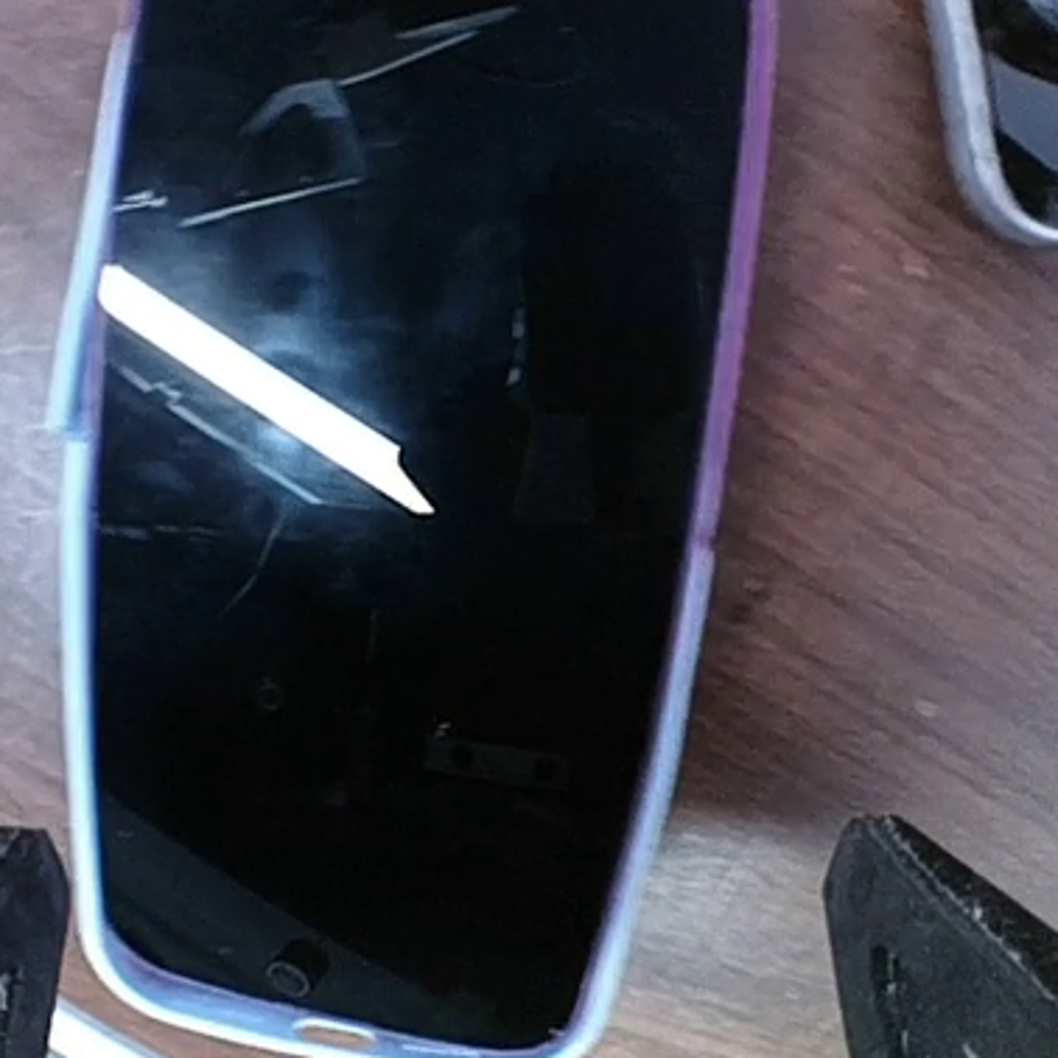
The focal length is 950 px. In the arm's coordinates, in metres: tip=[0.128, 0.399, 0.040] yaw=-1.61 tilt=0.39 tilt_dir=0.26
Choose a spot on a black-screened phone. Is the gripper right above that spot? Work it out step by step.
Black-screened phone: pixel (401, 452)
Spot straight below the gripper: (458, 832)
Gap right in the picture: about -0.005 m
Gap up in the picture: about 0.047 m
Picture right, in the arm's axes = (cos(yaw), sin(yaw)) = (cos(-1.61), sin(-1.61)) = (-0.039, -0.999)
Picture up, in the arm's axes = (-sin(yaw), cos(yaw)) = (0.999, -0.039)
Move = gap right * picture right + gap up * picture up = -0.005 * (-0.039, -0.999) + 0.047 * (0.999, -0.039) = (0.047, 0.003) m
New position = tip + move = (0.128, 0.399) + (0.047, 0.003) = (0.175, 0.402) m
Distance to move = sqrt(0.047^2 + 0.003^2) = 0.047 m
Lined up (within 0.02 m)? 0.047 >= 0.02, so no
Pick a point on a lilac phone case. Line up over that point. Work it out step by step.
Lilac phone case: pixel (734, 284)
Spot straight below the gripper: (458, 832)
Gap right in the picture: about 0.031 m
Gap up in the picture: about 0.064 m
Picture right, in the arm's axes = (cos(yaw), sin(yaw)) = (cos(-1.61), sin(-1.61)) = (-0.039, -0.999)
Picture up, in the arm's axes = (-sin(yaw), cos(yaw)) = (0.999, -0.039)
Move = gap right * picture right + gap up * picture up = 0.031 * (-0.039, -0.999) + 0.064 * (0.999, -0.039) = (0.063, -0.033) m
New position = tip + move = (0.128, 0.399) + (0.063, -0.033) = (0.191, 0.366) m
Distance to move = sqrt(0.063^2 + (-0.033)^2) = 0.071 m
Already lined up (within 0.02 m)? 0.071 >= 0.02, so no
